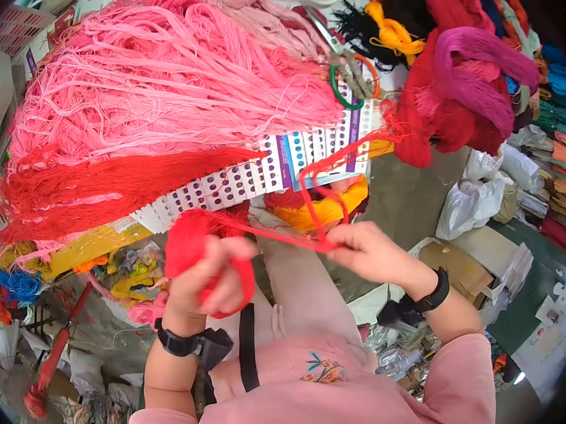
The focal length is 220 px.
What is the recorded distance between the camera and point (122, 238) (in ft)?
1.144

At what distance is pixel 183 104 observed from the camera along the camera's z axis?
248 millimetres

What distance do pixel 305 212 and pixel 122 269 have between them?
92.1cm

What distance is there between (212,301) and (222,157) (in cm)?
22.6

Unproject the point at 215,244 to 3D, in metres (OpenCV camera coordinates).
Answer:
(-0.058, 0.029, 0.182)

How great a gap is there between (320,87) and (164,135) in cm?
25.2

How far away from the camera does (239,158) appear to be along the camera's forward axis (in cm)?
33.9

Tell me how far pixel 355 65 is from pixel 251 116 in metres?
0.224

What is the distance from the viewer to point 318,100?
1.044 ft

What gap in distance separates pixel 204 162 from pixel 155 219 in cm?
14.4

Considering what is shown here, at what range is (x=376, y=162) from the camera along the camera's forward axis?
110.2 centimetres

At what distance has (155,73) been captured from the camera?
208 mm

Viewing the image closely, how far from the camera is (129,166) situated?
0.258 m

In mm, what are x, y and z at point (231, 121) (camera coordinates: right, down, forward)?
(-73, -132, 291)

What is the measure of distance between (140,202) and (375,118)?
18.59 inches

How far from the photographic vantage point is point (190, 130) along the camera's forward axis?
0.911ft

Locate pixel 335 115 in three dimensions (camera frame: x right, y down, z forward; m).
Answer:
(0.095, -0.169, 0.348)

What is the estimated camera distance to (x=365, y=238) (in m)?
0.219
